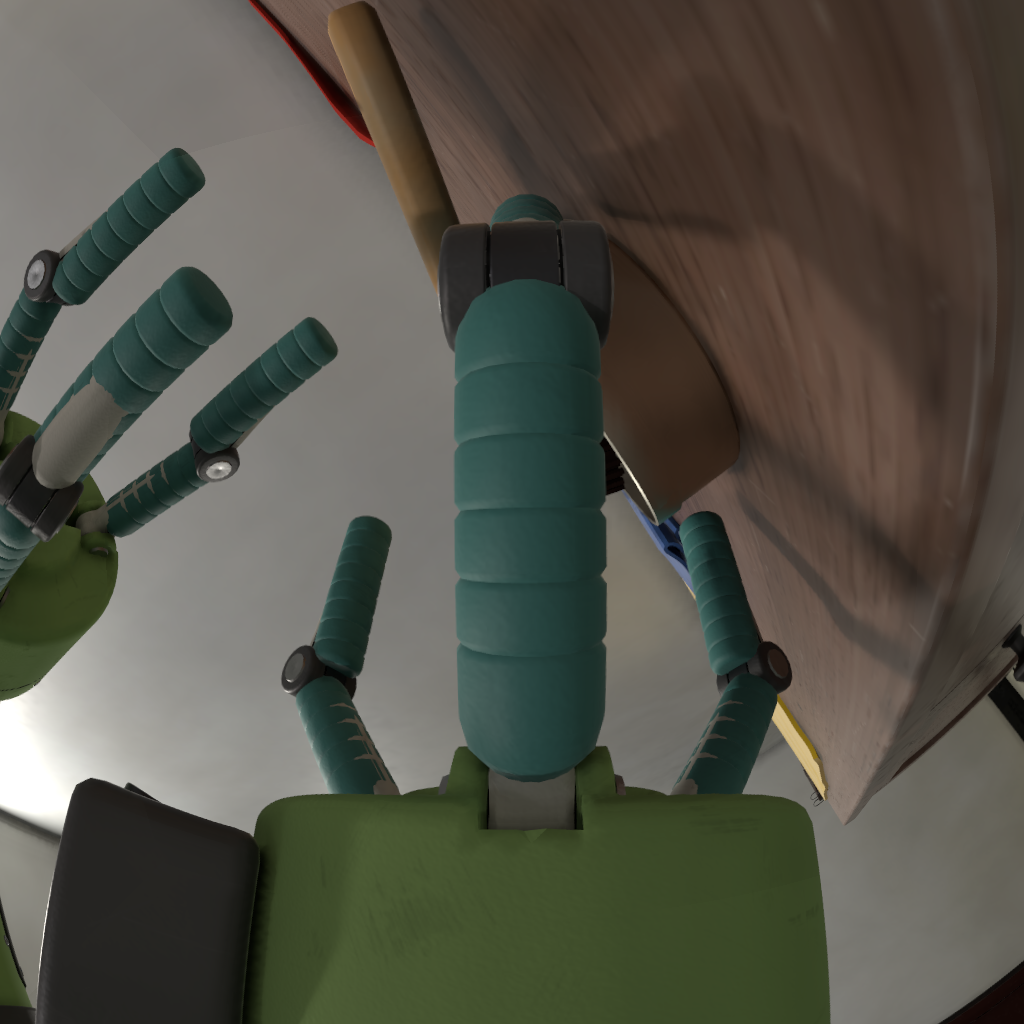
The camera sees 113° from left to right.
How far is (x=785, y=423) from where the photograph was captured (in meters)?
0.082

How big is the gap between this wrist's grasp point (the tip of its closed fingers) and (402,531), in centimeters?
44.4

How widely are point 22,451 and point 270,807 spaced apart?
0.240ft

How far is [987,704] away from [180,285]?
2.101 meters

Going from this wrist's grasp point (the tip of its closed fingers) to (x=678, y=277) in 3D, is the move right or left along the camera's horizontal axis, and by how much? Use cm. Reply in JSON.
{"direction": "right", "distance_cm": 2.4}

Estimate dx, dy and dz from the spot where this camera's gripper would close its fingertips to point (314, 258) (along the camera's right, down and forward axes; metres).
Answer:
(-0.167, -0.191, 0.236)

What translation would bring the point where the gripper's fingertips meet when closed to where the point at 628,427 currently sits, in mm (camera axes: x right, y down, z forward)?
(17, 0, -35)

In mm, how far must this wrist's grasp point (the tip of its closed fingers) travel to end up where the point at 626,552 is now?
573

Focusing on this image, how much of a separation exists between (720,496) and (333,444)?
1.287ft

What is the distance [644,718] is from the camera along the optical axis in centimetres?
102.0

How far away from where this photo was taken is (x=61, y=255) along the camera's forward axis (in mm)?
85

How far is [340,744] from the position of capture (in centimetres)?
9.7

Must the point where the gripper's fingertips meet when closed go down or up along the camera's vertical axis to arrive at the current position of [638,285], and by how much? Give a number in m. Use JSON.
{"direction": "up", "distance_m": 0.028}

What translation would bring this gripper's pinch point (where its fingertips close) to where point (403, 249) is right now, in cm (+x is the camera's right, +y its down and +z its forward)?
(-9.6, -20.2, 25.4)

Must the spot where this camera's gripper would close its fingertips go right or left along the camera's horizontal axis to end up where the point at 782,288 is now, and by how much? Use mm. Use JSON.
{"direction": "right", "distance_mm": 29}

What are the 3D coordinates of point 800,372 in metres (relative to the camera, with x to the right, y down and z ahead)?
(0.042, -0.020, 0.065)

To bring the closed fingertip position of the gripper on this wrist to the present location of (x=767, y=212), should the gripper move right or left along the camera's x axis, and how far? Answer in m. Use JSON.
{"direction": "right", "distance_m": 0.023}

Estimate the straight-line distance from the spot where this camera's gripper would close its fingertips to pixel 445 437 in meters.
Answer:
0.383

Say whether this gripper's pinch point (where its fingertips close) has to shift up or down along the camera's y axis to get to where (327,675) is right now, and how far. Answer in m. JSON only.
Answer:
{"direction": "down", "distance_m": 0.057}

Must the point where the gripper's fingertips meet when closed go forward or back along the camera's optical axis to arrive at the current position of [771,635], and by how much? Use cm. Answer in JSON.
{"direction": "forward", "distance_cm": 11.8}
